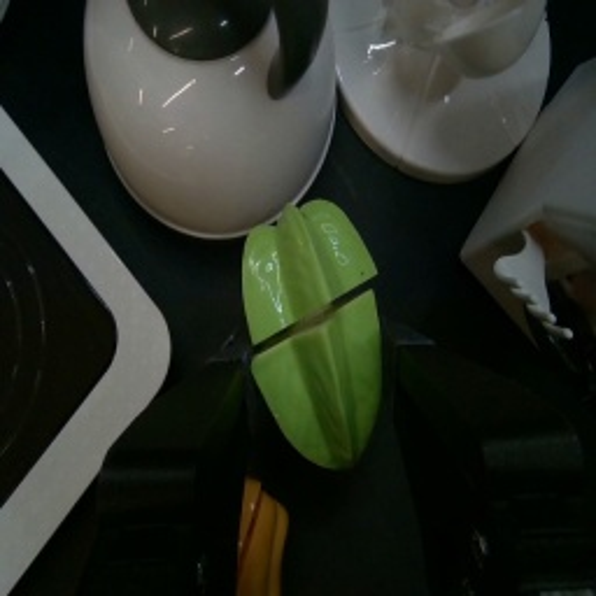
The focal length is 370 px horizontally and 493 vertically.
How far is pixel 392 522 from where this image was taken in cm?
16.5

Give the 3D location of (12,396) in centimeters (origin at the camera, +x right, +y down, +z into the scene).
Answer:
(-11.3, 3.0, 14.3)

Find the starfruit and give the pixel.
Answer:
(315, 352)

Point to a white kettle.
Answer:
(210, 105)

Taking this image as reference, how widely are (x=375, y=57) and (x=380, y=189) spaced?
50mm

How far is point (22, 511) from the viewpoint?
0.454ft

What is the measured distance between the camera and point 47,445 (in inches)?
5.60

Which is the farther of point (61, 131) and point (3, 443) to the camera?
point (61, 131)

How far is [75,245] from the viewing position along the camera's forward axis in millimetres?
150

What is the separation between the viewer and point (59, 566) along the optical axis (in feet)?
0.48

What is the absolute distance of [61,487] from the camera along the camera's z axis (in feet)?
0.46

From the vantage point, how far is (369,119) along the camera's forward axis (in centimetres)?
18.0

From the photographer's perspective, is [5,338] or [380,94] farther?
[380,94]

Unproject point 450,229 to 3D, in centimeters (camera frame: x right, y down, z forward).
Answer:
(7.6, -2.5, 18.5)

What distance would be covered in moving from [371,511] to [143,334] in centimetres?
11.5

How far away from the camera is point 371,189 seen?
0.18 meters

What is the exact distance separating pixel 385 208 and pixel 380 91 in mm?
44

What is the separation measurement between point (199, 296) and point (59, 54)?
12.0 centimetres

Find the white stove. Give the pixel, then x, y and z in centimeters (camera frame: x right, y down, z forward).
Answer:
[61,306], at (-9.7, 0.3, 14.8)
